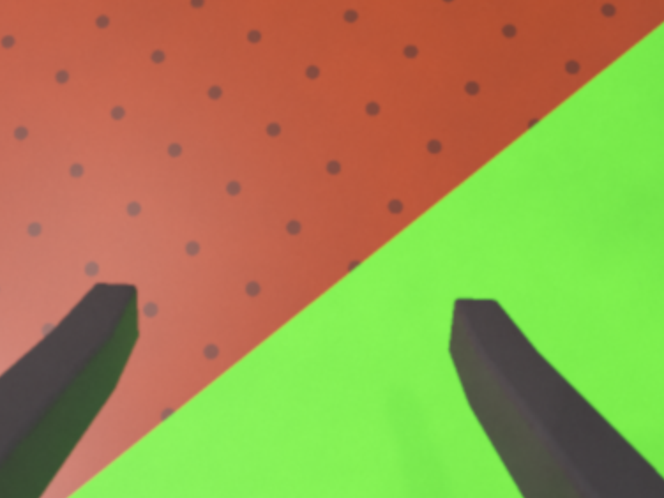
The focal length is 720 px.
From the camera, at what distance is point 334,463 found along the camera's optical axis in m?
0.296

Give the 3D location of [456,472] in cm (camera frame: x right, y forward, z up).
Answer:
(4.9, 29.7, -8.8)

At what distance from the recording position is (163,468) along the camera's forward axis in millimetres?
293

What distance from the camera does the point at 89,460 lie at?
11.56 inches

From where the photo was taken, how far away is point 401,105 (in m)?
0.314

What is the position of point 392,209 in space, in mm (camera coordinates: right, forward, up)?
(25, 309, 17)

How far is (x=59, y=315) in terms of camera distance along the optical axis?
0.300 m

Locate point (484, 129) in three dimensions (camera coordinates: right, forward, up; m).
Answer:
(0.065, 0.313, 0.051)

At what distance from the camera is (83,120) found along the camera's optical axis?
12.17 inches

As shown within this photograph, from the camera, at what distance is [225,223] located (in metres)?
0.306

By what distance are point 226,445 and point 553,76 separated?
208mm

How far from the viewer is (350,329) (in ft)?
0.990

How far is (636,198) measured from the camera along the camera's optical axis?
31.1 centimetres
